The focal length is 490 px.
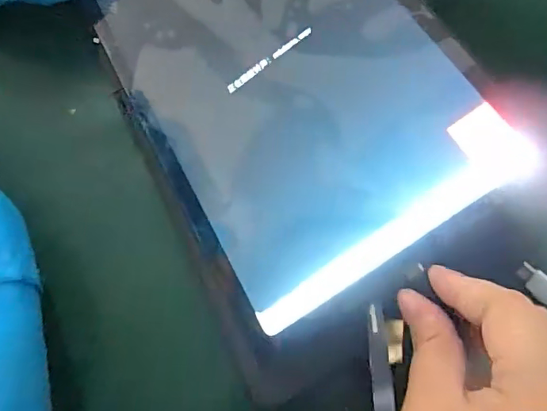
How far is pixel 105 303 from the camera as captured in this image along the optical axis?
10.16 inches

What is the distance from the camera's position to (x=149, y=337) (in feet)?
0.811

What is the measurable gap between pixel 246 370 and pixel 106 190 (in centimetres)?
12.3

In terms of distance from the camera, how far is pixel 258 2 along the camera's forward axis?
251 millimetres

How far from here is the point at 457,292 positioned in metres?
0.188

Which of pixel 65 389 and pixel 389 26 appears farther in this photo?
pixel 65 389

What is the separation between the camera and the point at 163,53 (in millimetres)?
266

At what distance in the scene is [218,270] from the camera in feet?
0.791

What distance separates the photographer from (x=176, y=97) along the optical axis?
26.0cm

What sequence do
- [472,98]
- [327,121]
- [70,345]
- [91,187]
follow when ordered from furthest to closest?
[91,187]
[70,345]
[327,121]
[472,98]

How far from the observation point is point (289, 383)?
0.754ft

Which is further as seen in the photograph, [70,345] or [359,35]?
[70,345]

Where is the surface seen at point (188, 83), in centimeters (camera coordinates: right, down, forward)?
(-4.6, -6.6, 25.8)

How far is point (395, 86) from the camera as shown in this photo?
0.220 m

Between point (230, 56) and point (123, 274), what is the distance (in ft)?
0.404

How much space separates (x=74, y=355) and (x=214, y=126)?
0.126 metres

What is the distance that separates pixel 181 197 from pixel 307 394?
108 millimetres

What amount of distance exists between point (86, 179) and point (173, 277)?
0.273 ft

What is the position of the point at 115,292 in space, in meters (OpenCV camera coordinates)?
(-0.078, 0.040, 0.259)

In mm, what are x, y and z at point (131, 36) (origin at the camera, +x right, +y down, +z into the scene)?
(-82, -98, 276)

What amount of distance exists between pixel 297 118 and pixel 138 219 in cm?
10.1

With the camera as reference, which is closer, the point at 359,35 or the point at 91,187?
the point at 359,35

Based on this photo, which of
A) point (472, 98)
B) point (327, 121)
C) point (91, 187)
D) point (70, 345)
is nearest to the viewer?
point (472, 98)
